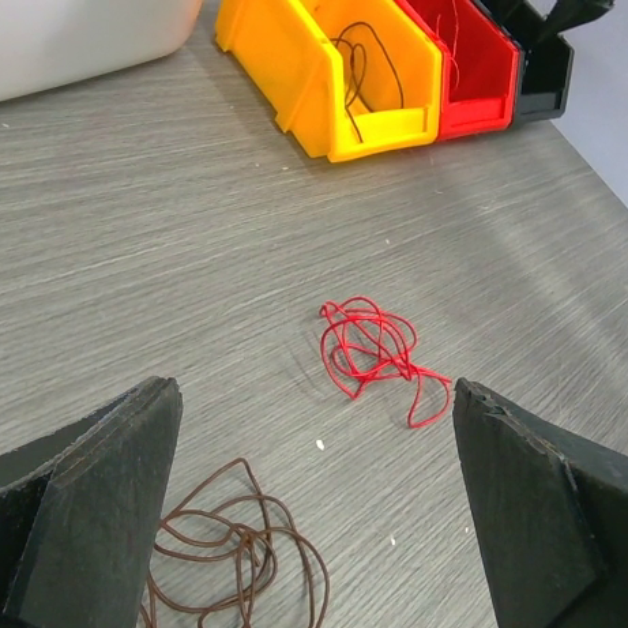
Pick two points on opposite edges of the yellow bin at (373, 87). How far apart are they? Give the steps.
Actual size ≈ 14.5 cm
Opposite edges: (254, 81), (442, 81)
Size in the image = 442 - 254 = 188 px
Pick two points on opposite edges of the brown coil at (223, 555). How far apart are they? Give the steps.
Actual size ≈ 7.1 cm
Opposite edges: (168, 555), (320, 555)
Size in the image = 320 - 168 = 152 px
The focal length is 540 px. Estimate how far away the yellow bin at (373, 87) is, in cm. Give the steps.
Depth = focal length * actual size / size in the image = 540 * 14.5 / 188 = 41.6 cm
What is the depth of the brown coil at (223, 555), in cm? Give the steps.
Depth = focal length * actual size / size in the image = 540 * 7.1 / 152 = 25.2 cm
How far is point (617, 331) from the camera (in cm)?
46.2
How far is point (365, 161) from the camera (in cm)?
42.7
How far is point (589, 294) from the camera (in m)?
0.47
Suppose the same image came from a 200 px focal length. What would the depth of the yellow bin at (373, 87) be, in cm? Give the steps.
Depth = focal length * actual size / size in the image = 200 * 14.5 / 188 = 15.4 cm
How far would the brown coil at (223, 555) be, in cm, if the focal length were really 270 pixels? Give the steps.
Depth = focal length * actual size / size in the image = 270 * 7.1 / 152 = 12.6 cm
